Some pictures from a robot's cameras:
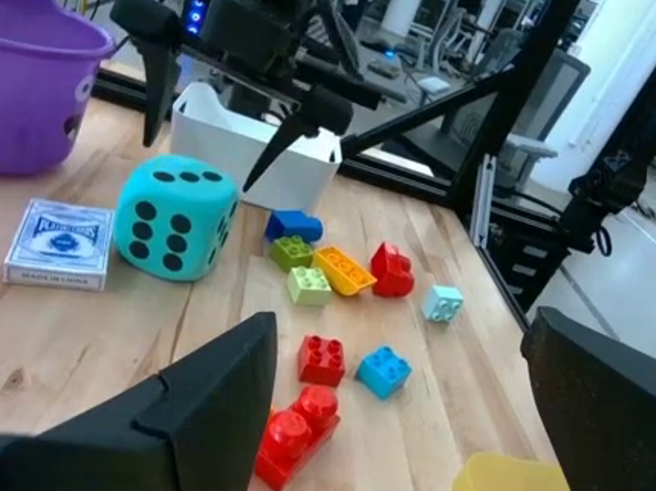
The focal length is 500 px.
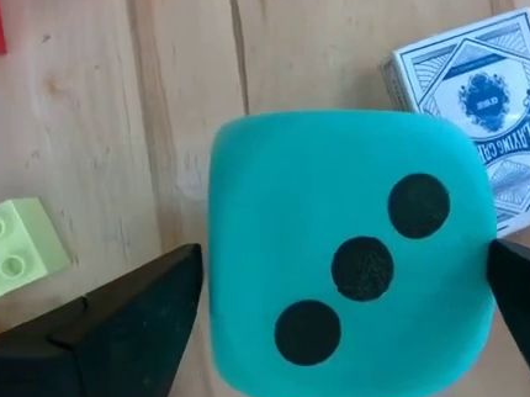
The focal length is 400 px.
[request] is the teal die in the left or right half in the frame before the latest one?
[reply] left
